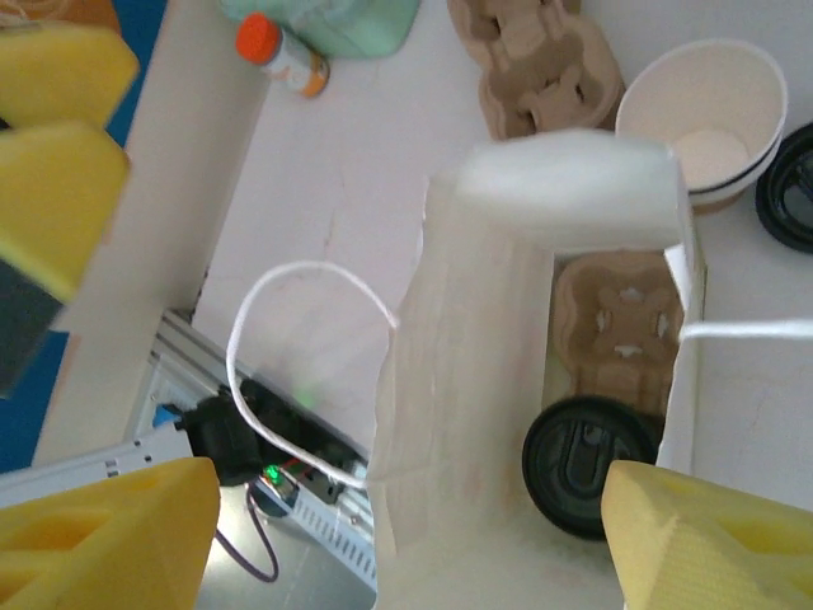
(1) How far does the hand need to go straight ahead to be even with the paper bag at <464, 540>?
[A] 5.6 inches
[B] 11.7 inches
[C] 1.3 inches
[D] 2.6 inches
Solution: A
(2) Looking at the wrist feed, should the fingers be moved up or down to point at the paper bag?
[A] down
[B] up
Solution: A
(3) What left-right shift would put the TCP in line with the paper bag?
[A] left: 1.4 inches
[B] right: 1.4 inches
Solution: B
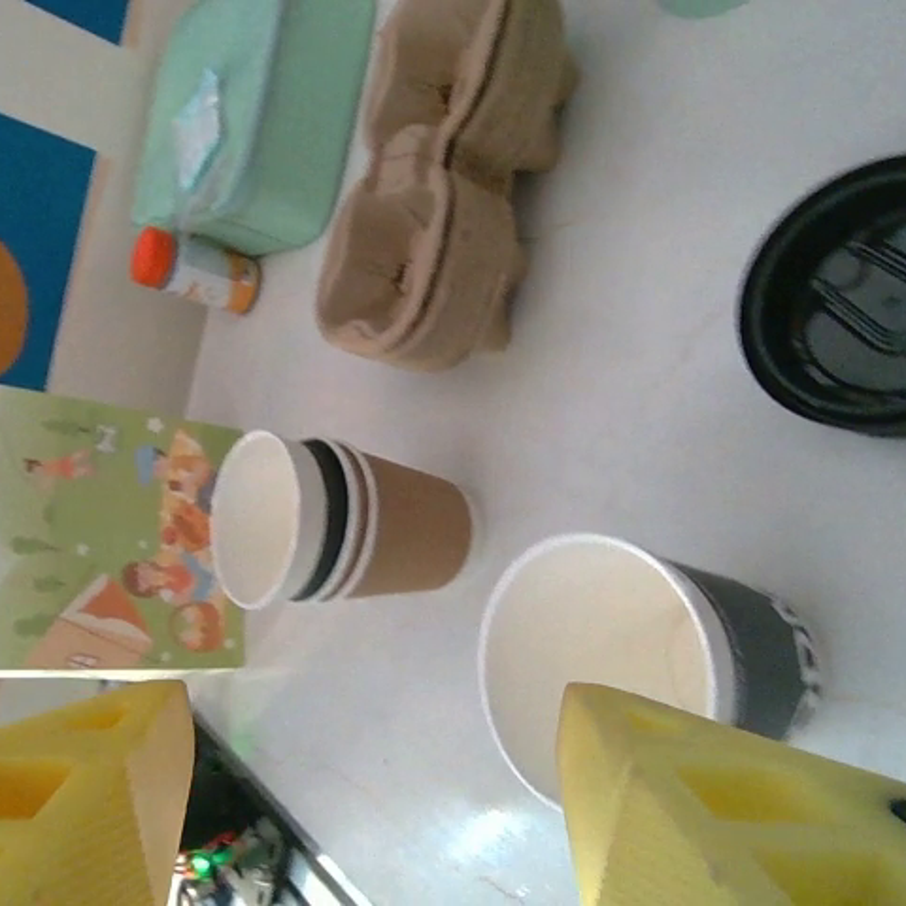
(4) How far does the hand need to go straight ahead to be even with the black lid at <855, 297>?
[A] 25.7 inches
[B] 13.8 inches
[C] 7.4 inches
Solution: C
(5) What left-right shift would put the TCP in line with the black lid at <855, 297>?
[A] right: 6.6 inches
[B] left: 6.6 inches
Solution: A
